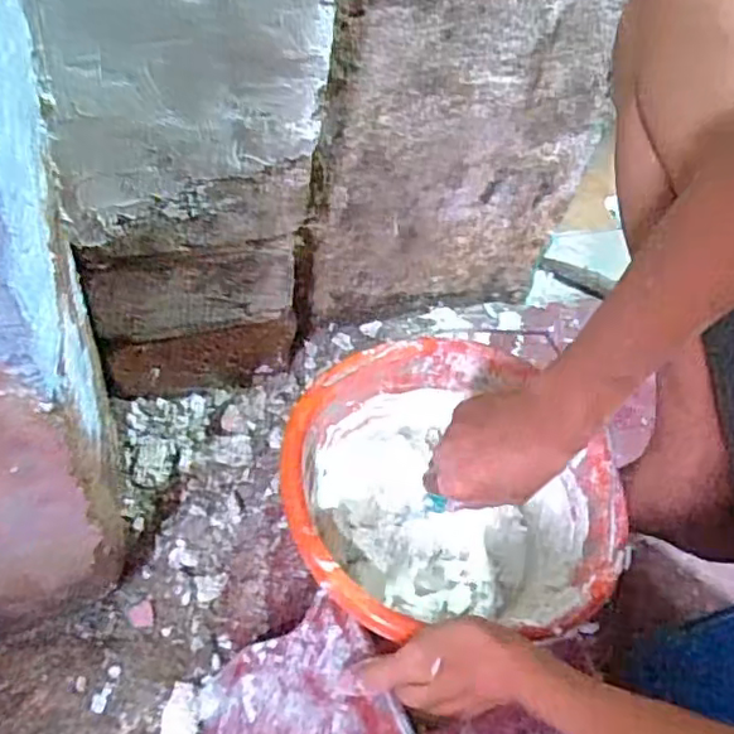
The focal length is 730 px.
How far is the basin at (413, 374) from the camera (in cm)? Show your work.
Endpoints: (280, 501), (626, 503)
Physical size ≈ 26.5 cm
Size in the image = √((626 − 280)² + (503 − 501)²) = 346 px
Depth = focal length × physical size / size in the image = 730 × 26.5 / 346 = 55.9 cm
